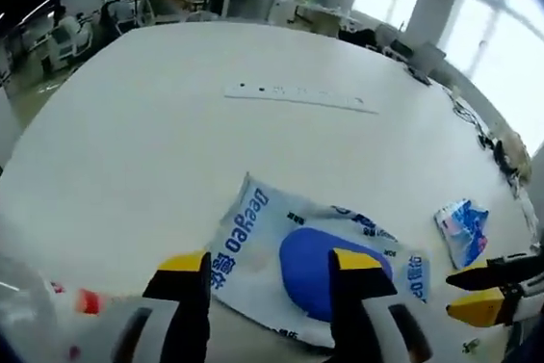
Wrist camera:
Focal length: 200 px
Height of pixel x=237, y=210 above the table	3 cm.
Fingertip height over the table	4 cm.
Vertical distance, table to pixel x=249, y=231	2 cm.
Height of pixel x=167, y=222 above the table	0 cm.
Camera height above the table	17 cm.
